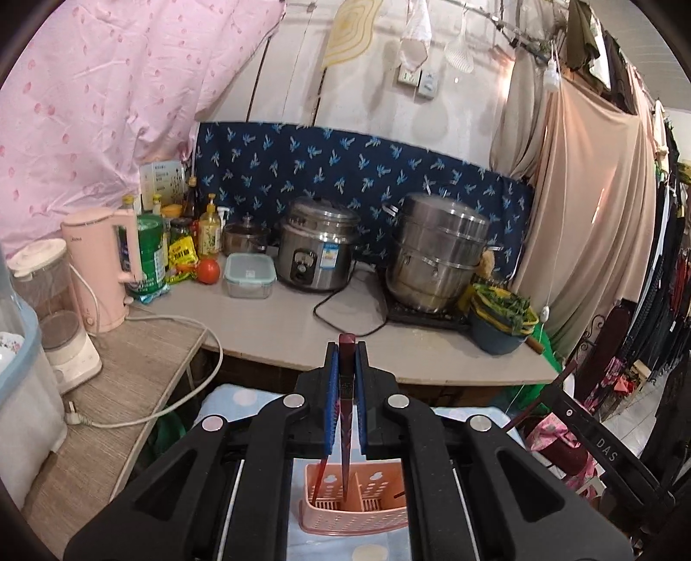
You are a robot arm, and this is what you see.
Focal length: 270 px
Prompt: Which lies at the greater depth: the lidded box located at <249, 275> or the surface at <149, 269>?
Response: The lidded box located at <249, 275>

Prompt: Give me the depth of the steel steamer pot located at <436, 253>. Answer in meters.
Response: 0.681 meters

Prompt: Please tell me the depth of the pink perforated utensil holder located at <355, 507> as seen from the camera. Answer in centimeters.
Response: 22.8 centimeters

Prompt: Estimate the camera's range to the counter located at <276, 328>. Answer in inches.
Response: 24.6 inches

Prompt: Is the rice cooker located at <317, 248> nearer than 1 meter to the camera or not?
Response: Yes

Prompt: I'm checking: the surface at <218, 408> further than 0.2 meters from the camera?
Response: Yes

